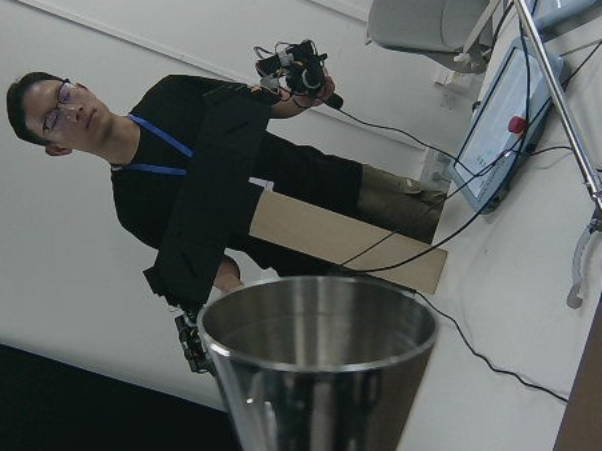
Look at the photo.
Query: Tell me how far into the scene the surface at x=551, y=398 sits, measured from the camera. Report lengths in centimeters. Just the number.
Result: 83.1
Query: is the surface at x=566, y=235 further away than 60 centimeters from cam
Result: Yes.
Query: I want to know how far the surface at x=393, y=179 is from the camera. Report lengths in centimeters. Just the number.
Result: 165.9
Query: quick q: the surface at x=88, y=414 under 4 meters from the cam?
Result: Yes.
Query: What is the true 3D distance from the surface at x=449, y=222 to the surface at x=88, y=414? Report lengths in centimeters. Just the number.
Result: 154.4
